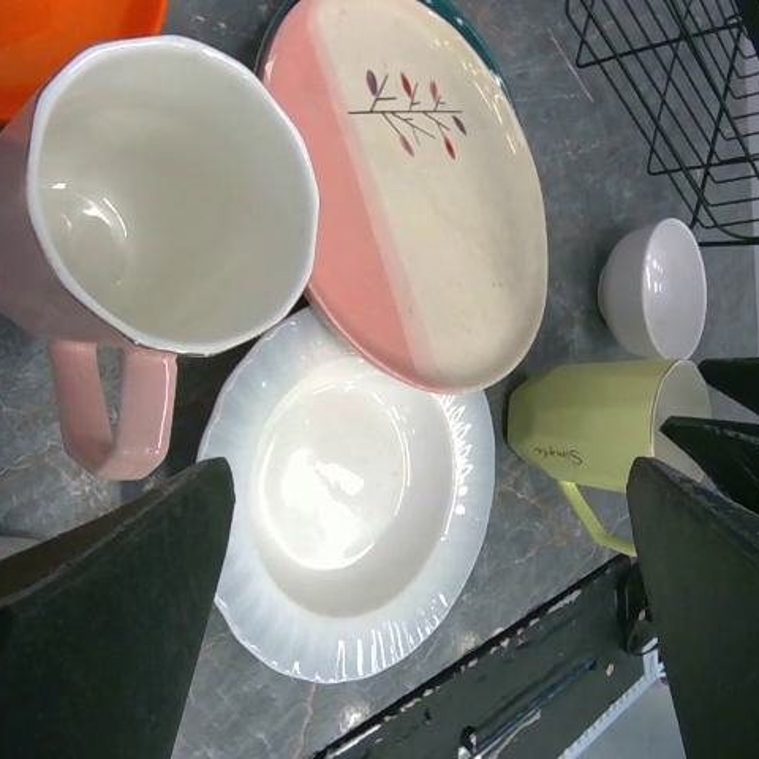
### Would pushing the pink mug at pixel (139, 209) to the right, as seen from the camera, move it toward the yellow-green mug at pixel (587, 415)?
Yes

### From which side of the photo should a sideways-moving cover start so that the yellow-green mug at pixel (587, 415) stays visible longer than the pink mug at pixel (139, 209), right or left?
Left

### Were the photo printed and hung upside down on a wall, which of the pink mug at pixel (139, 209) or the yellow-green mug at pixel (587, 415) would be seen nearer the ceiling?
The yellow-green mug

